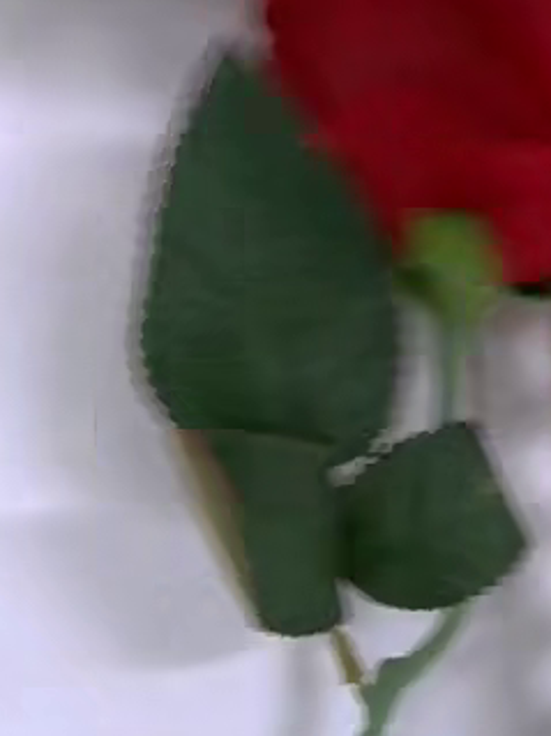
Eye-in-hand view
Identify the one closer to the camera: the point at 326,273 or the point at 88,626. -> point at 326,273
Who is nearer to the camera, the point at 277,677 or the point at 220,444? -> point at 220,444
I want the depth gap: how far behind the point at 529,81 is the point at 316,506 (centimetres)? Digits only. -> 2.3
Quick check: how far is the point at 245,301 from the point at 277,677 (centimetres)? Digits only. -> 8.5
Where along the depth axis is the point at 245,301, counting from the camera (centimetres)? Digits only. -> 15.1
